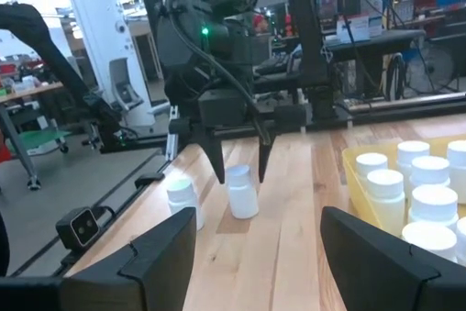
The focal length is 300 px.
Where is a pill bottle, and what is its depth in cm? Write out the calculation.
Position in the image: (182, 195)
Edge pixels: (170, 209), (198, 201)
Apparent size = sqrt((198 - 170)^2 + (209 - 201)^2) = 29 px
Actual size: about 4.0 cm
Distance = focal length * actual size / apparent size = 300 * 4.0 / 29 = 41.4 cm
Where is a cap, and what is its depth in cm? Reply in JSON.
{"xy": [465, 151], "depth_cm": 33.8}
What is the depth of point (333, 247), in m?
0.095
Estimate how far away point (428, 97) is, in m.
0.729
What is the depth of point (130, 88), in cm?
372.6
